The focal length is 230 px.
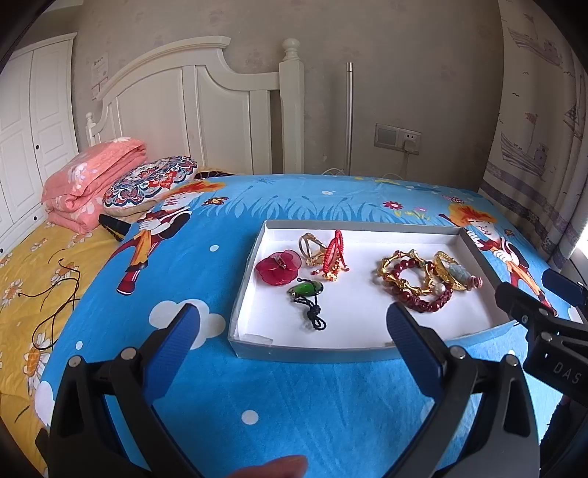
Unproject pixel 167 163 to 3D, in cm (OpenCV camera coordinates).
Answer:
(-44.7, -27.8, 68.1)

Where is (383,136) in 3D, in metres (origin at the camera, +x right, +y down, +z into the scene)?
(0.327, -0.384, 0.712)

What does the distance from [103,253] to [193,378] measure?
0.69m

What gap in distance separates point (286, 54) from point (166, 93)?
582mm

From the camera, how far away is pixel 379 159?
0.76m

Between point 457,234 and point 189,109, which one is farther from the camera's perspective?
point 189,109

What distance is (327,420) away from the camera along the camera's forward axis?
5.02 inches

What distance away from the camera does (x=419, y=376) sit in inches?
2.67

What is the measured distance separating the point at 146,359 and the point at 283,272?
0.568 ft

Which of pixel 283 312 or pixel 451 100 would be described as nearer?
pixel 283 312

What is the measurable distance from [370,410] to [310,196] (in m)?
0.36

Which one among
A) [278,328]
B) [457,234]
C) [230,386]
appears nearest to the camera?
[230,386]

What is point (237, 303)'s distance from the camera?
18.0cm

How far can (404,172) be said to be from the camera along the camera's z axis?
0.76m

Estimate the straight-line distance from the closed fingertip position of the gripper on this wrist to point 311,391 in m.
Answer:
0.08

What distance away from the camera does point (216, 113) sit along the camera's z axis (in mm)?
768

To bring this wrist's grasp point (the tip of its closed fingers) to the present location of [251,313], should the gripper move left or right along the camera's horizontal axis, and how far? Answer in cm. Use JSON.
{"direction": "left", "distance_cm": 4.0}

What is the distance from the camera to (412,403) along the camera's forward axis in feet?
0.42

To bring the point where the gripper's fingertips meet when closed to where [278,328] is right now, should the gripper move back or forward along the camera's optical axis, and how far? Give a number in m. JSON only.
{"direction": "forward", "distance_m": 0.065}

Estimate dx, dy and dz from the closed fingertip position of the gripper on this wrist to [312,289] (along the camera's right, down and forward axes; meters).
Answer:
(0.020, 0.013, 0.092)

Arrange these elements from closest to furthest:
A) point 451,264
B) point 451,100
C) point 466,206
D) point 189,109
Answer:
point 451,264
point 466,206
point 451,100
point 189,109

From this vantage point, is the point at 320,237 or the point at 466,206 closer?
the point at 320,237

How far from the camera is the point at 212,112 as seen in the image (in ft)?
2.52

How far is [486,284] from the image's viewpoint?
0.673 feet

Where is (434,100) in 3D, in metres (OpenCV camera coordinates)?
(0.501, -0.503, 0.573)

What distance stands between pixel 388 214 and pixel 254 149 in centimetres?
64.3

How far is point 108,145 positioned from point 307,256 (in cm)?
110.5
